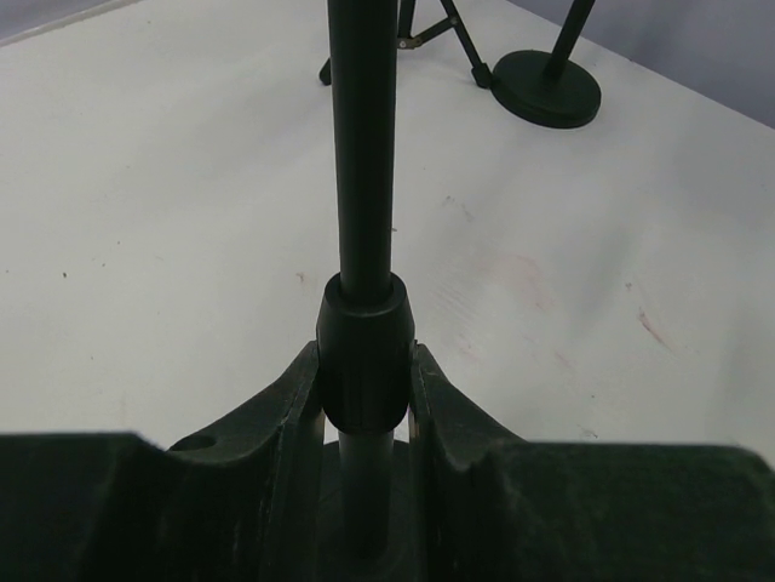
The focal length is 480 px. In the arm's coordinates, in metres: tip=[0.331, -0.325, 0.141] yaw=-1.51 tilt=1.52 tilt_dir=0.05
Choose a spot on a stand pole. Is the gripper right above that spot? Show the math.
Stand pole: pixel (365, 146)
Spot straight below the gripper: (370, 356)
Error right in the image ~ -0.008 m
Error up in the image ~ -0.004 m
Image right, in the arm's axes = (cos(yaw), sin(yaw)) = (cos(-1.51), sin(-1.51)) = (0.061, -0.998)
Image up, in the arm's axes = (-sin(yaw), cos(yaw)) = (0.998, 0.061)
Move = error right * image right + error up * image up = -0.008 * (0.061, -0.998) + (-0.004) * (0.998, 0.061) = (-0.004, 0.008) m
New position = tip + move = (0.331, -0.325) + (-0.004, 0.008) = (0.327, -0.317) m
Distance to move = sqrt((-0.004)**2 + 0.008**2) = 0.009 m
Lined up (within 0.02 m)? 0.009 < 0.02, so yes
